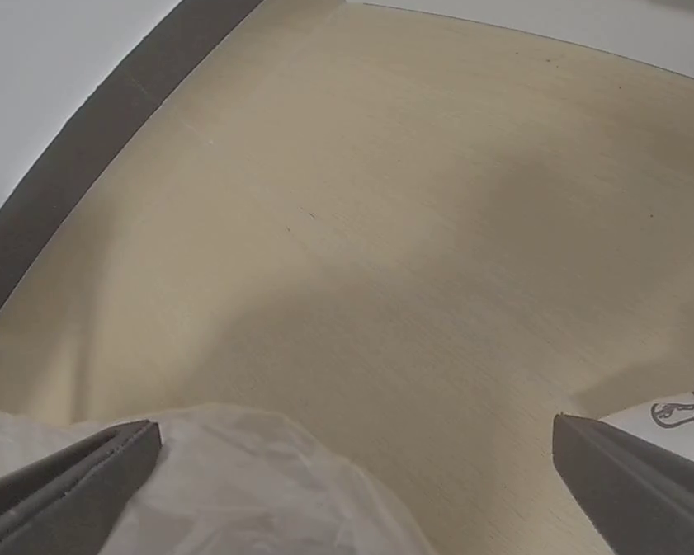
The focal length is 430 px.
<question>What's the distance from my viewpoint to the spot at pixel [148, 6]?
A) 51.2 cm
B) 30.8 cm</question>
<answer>A)</answer>
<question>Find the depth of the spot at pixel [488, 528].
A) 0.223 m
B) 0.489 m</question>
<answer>A)</answer>
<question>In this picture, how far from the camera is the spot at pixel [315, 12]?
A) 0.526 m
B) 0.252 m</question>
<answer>A)</answer>
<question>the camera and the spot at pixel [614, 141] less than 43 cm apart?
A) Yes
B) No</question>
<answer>A)</answer>
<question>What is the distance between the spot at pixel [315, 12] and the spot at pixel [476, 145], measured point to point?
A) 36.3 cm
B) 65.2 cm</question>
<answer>A)</answer>
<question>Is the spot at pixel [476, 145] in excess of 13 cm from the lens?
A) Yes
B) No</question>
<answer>A)</answer>
